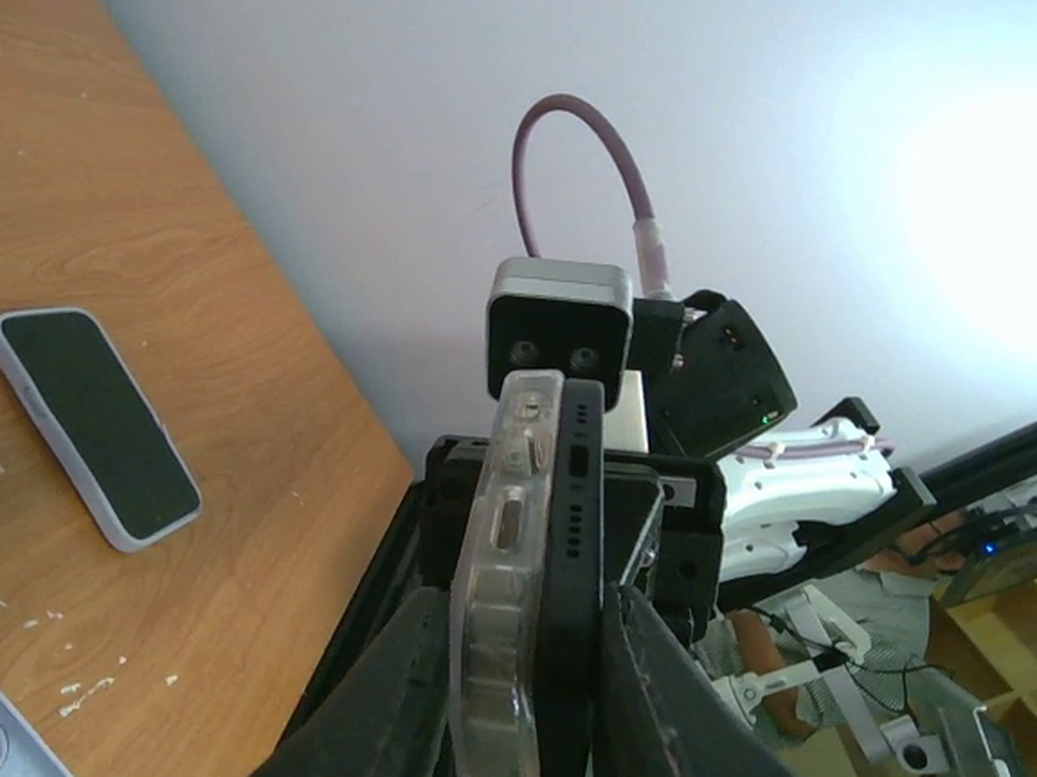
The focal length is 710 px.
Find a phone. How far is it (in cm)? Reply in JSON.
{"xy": [80, 396], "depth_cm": 40.4}
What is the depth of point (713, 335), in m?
0.30
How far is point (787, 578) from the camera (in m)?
0.54
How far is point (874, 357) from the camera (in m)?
0.76
